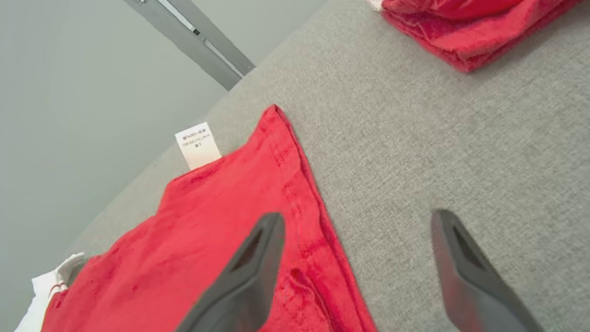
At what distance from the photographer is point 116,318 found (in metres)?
0.28

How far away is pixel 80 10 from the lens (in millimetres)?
660

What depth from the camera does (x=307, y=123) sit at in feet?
0.87

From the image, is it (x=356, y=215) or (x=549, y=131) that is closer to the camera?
(x=549, y=131)

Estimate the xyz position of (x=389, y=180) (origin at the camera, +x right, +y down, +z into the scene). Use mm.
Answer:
(49, 7, 186)

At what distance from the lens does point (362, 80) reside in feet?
0.83

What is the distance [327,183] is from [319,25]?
21.1 cm

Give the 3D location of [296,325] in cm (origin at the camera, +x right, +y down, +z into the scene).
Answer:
(0.1, 7.2, 16.6)

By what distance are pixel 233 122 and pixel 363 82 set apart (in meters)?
0.15

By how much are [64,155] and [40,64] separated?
0.601 ft

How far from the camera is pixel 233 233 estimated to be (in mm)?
245

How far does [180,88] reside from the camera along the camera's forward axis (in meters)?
0.75

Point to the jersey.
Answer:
(218,238)

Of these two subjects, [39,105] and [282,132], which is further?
[39,105]

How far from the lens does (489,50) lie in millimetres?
170

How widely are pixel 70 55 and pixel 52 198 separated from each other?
0.33 m

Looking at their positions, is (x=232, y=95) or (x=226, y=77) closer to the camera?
(x=232, y=95)

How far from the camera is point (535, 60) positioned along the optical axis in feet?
0.55
